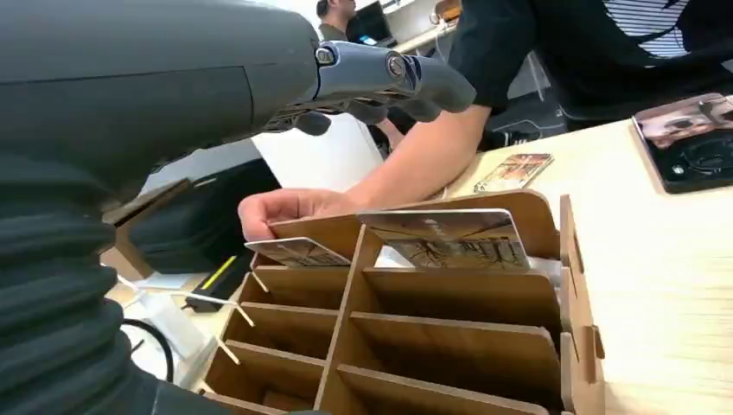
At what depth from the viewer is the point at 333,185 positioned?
515 millimetres

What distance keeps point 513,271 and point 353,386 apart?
0.297 feet

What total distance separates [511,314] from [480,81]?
42.0 centimetres

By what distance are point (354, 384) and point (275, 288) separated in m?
0.108

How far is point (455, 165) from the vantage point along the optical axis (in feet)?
1.612

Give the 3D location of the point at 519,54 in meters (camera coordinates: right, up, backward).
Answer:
(0.216, 0.217, -0.525)

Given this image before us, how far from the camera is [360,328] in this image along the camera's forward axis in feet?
0.620

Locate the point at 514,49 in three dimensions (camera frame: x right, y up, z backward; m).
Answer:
(0.207, 0.222, -0.518)

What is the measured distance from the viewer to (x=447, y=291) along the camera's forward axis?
0.180 m

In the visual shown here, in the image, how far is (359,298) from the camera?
0.195 metres

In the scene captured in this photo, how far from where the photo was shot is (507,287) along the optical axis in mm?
160

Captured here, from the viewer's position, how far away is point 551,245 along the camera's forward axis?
0.588 ft

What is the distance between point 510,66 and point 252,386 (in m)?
0.503

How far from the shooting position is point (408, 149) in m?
0.472

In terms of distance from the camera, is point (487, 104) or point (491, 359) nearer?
point (491, 359)

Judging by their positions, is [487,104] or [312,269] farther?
[487,104]

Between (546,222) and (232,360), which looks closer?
(546,222)

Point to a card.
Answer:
(449,238)
